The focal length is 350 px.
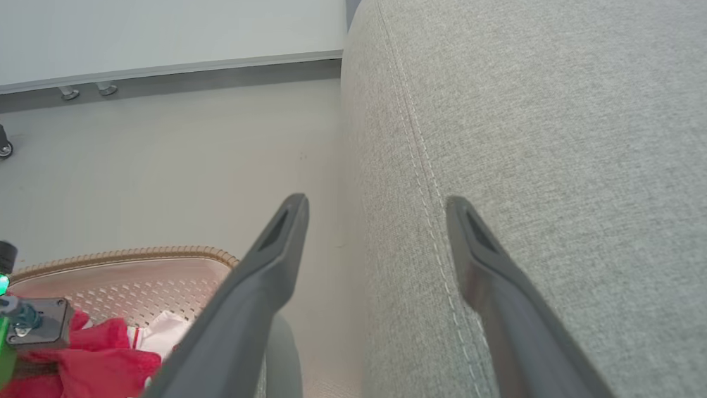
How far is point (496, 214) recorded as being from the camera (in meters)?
0.150

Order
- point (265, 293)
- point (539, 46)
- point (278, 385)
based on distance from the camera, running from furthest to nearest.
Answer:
point (278, 385)
point (539, 46)
point (265, 293)

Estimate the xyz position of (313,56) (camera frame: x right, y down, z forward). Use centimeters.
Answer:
(-8.8, -31.4, 74.7)

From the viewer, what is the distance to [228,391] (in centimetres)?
6.4

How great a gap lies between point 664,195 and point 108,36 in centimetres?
86.8

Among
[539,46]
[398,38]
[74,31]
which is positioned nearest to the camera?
[539,46]

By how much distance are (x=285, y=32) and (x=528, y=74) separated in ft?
2.049

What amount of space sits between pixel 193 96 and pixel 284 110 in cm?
22.7

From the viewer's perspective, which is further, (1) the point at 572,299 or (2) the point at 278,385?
(2) the point at 278,385

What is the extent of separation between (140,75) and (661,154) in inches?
34.42

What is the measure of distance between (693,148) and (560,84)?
6.6 centimetres

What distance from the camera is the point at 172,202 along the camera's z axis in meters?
0.596

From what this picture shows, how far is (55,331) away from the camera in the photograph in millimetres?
243

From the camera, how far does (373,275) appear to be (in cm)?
19.9

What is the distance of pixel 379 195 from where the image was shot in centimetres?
21.0

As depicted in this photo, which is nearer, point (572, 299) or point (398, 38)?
point (572, 299)

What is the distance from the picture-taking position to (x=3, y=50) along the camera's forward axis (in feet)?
2.133

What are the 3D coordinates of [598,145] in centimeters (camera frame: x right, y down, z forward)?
(11.2, -2.4, 15.3)

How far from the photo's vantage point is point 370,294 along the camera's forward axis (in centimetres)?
20.0

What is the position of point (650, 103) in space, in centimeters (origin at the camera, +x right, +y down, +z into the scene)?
(14.7, -4.7, 16.1)

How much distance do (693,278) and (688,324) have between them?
0.017 metres

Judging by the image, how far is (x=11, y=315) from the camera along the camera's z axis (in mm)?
230

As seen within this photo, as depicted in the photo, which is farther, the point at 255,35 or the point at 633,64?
the point at 255,35
